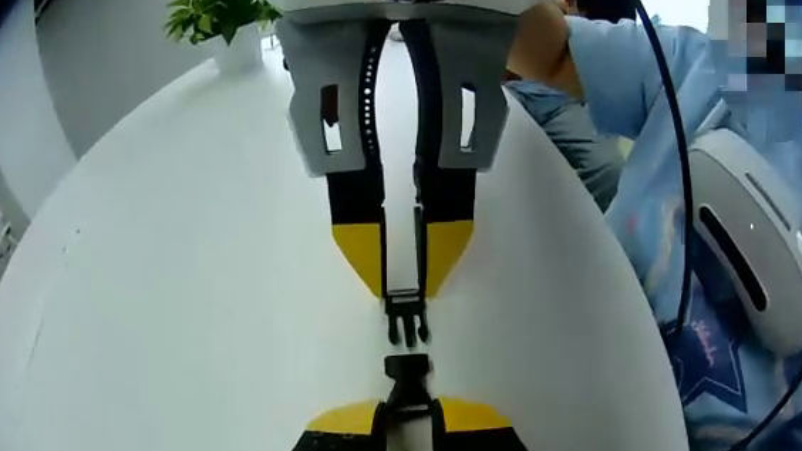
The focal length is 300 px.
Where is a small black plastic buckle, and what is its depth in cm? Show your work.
Pixel: (404, 302)
Edges: (388, 321), (425, 317)
Apparent span = √((425 - 388)² + (321 - 317)²) = 37 px
Actual span ≈ 1.9 cm
Depth = focal length × actual span / apparent span = 300 × 1.9 / 37 = 15.4 cm
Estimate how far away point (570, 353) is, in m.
0.14
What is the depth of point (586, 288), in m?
0.16
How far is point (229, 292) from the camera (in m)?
0.17
